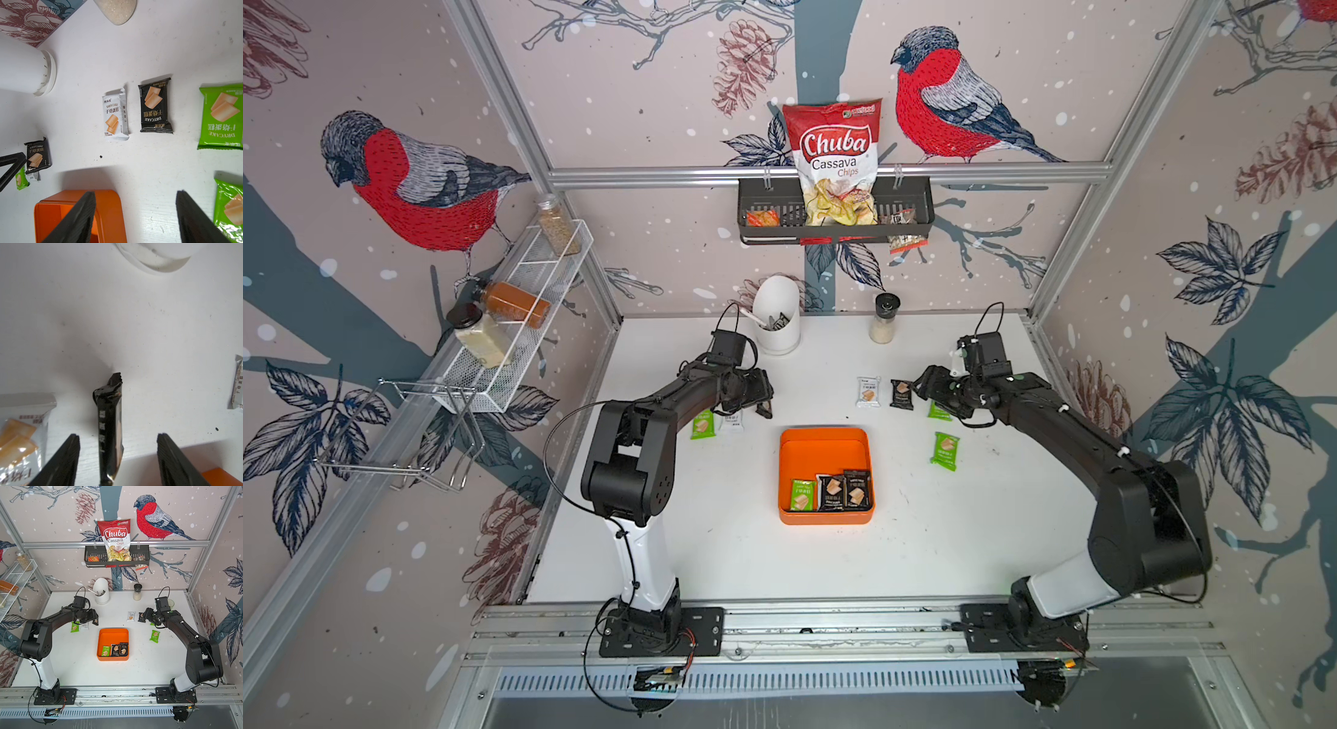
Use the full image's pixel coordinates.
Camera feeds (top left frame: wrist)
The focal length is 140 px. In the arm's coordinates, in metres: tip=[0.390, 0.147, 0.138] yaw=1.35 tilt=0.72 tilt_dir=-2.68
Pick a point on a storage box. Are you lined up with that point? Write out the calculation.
Storage box: at (109, 210)
Spot straight below the gripper: (175, 163)
Gap right in the picture ≈ -0.101 m
Gap up in the picture ≈ -0.077 m
Picture right, in the arm's axes = (cos(yaw), sin(yaw)) = (cos(1.35), sin(1.35)) = (0.219, 0.976)
Picture up, in the arm's axes = (-sin(yaw), cos(yaw)) = (-0.976, 0.219)
Move = gap right × picture right + gap up × picture up = -0.101 × (0.219, 0.976) + (-0.077) × (-0.976, 0.219) = (0.053, -0.115) m
Target = tip + move = (0.390, 0.147) + (0.053, -0.115) = (0.443, 0.032) m
Distance to move = √(0.053² + (-0.115)²) = 0.127 m
Lined up (within 0.02 m)? 0.127 ≥ 0.02, so no
